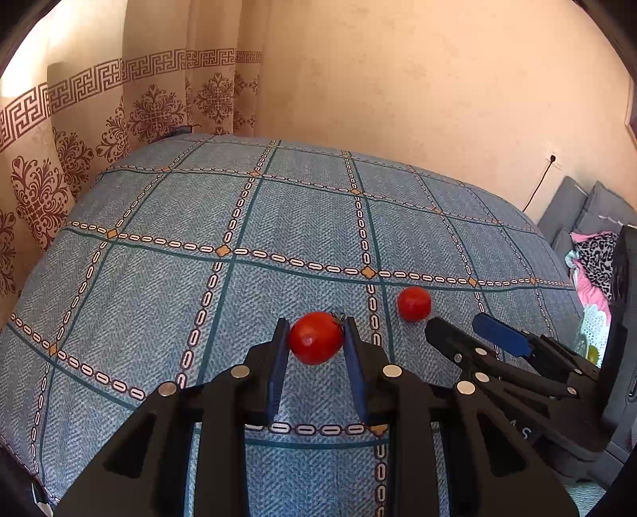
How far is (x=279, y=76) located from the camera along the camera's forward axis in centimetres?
75.3

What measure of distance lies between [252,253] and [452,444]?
0.186 meters

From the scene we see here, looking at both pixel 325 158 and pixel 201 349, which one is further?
pixel 325 158

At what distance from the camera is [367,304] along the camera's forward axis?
7.52 inches

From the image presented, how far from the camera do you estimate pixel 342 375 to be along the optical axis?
0.150 metres

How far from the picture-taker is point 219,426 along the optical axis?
52mm

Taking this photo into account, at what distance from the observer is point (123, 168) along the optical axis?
9.92 inches

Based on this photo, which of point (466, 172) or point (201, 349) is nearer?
point (201, 349)

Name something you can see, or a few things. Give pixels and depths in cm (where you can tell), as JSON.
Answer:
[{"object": "red tomato", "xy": [315, 338], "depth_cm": 10.8}, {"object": "pale teal basket", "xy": [595, 326]}, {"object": "plain wall", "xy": [398, 79], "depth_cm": 72.3}, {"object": "blue patterned bedspread", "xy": [167, 286], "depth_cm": 16.4}]

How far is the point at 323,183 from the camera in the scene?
0.982 ft

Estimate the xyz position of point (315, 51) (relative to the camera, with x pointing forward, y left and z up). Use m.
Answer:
(0.674, 0.001, 0.801)

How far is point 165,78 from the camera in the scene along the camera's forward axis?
12.09 inches

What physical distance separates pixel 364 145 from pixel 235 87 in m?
0.588

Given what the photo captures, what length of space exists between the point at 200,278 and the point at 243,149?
24.9 cm

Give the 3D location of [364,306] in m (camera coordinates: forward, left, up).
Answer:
(0.189, -0.039, -0.035)

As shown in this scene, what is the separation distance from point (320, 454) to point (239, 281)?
0.133 metres

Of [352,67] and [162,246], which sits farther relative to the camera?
[352,67]

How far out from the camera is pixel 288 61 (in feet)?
2.320
